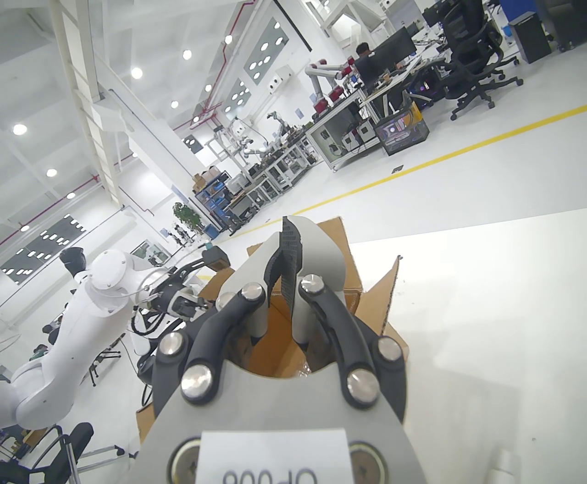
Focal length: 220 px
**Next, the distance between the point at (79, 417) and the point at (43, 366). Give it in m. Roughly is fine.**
4.0 m.

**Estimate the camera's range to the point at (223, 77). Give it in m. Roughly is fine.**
6.9 m.

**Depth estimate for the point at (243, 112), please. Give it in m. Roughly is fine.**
7.3 m.

